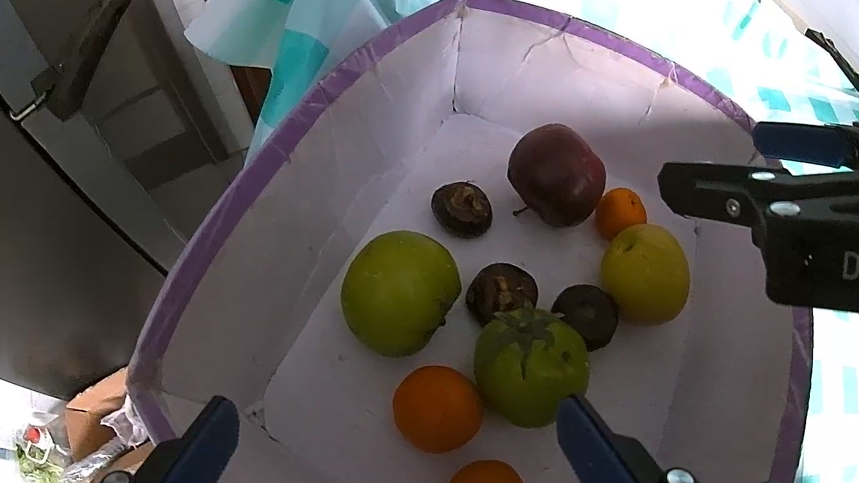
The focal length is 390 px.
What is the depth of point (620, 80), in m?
0.218
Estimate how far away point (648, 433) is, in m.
0.202
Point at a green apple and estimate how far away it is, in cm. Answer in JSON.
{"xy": [398, 291], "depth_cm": 18.7}
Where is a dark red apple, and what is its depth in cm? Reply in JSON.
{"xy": [555, 182], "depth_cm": 22.1}
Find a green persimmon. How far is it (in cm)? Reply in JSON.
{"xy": [529, 368], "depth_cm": 16.7}
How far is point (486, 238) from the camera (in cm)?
26.1
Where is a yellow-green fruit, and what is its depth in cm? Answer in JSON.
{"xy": [645, 272], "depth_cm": 19.4}
